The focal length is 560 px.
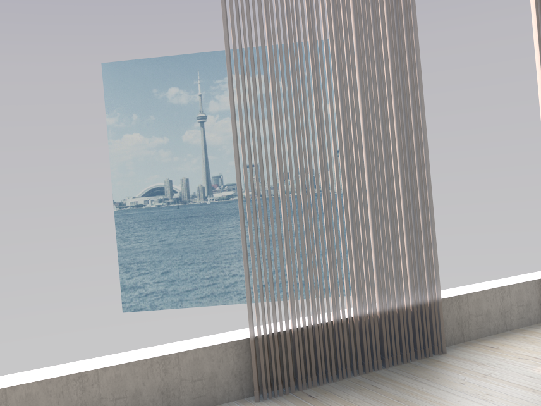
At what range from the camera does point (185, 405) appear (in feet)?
7.78

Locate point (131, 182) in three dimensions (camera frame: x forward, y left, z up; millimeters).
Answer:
(32639, 8120, 1206)

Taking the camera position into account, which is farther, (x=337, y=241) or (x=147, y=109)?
(x=147, y=109)

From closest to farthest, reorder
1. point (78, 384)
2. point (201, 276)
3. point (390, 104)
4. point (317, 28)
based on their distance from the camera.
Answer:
point (78, 384), point (317, 28), point (390, 104), point (201, 276)

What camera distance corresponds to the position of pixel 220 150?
106 ft

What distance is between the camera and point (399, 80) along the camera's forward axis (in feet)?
9.38

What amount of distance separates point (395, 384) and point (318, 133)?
119 centimetres

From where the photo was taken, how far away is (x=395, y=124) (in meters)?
2.88

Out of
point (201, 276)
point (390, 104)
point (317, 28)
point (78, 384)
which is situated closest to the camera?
point (78, 384)

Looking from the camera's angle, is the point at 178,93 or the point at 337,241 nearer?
the point at 337,241

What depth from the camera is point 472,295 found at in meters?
3.14

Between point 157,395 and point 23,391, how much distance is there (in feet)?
1.70

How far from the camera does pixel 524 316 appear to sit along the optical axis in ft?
10.9

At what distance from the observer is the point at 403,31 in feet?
9.46

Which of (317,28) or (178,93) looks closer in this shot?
(317,28)

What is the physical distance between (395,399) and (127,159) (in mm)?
31780

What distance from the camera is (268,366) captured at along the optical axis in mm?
2466

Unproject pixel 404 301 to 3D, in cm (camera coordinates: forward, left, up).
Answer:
(289, -69, -51)

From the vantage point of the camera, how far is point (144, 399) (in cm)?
229

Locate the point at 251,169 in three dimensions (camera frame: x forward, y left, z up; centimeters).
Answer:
(246, 9, 15)

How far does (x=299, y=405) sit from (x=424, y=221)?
1.15 m

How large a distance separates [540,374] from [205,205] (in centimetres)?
3034

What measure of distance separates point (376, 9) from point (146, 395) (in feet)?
6.93
